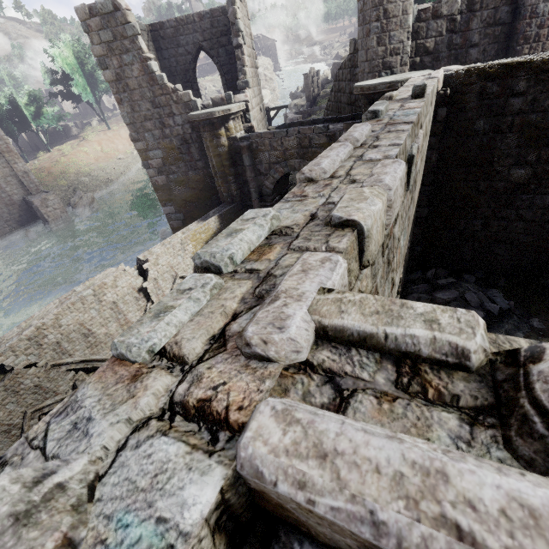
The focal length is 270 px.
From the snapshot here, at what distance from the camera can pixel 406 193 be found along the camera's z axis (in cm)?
351

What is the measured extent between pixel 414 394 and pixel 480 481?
24 cm

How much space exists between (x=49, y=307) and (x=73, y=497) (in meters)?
10.6

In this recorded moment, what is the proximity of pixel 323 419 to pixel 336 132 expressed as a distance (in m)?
11.3

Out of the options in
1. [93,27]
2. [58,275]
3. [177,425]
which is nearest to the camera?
[177,425]

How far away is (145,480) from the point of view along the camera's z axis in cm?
71

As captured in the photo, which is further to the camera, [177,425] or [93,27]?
[93,27]

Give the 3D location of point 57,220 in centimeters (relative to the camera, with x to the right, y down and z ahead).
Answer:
(-2312, -579, 2919)

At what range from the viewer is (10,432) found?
805cm

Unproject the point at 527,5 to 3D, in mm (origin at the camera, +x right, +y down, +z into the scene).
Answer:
(8123, -8618, 8797)

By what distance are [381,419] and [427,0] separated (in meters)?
47.2

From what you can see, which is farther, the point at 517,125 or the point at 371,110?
the point at 517,125

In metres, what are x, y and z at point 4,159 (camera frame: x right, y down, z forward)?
(-27.17, -11.53, 27.64)

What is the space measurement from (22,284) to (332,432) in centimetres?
3084

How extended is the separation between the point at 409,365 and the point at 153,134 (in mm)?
15533

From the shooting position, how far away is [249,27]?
14555mm

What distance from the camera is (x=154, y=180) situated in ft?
47.7

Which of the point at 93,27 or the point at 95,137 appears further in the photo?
the point at 95,137

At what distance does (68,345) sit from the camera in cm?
890

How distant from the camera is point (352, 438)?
0.65m

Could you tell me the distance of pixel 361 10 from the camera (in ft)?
30.3

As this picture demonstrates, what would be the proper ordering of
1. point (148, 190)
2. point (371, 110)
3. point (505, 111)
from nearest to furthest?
point (371, 110) → point (505, 111) → point (148, 190)

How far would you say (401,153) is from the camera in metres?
2.77
